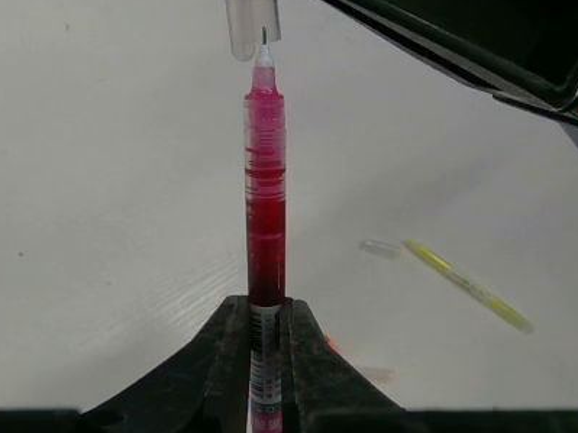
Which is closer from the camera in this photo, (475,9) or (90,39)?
(475,9)

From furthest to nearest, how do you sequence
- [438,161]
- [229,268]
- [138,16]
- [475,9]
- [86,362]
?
[438,161]
[138,16]
[229,268]
[86,362]
[475,9]

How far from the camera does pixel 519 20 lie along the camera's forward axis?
12.8cm

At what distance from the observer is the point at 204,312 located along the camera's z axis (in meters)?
0.39

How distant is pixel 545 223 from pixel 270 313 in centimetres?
51.0

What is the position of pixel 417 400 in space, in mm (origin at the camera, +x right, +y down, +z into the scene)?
(99, 141, 427)

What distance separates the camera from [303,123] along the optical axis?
1.641ft

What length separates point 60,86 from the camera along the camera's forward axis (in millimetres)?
419

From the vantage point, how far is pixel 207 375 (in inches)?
3.58

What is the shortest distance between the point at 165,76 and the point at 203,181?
0.320 feet

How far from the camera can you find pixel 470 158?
22.47 inches

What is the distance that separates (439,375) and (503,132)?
0.29 meters

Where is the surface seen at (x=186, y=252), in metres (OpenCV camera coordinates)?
(-0.073, 0.026, 0.402)

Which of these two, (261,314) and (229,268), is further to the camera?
(229,268)

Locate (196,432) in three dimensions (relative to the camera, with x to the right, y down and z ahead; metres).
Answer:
(-0.011, 0.025, 0.064)

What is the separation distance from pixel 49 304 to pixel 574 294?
1.555ft

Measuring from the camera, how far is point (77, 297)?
35.8 cm

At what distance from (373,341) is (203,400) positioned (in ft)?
1.21

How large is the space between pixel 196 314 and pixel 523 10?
0.998ft

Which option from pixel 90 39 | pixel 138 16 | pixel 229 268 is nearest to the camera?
pixel 229 268

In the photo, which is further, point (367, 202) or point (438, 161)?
point (438, 161)

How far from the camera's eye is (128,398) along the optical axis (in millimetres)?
81

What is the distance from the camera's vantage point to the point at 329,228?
463 mm
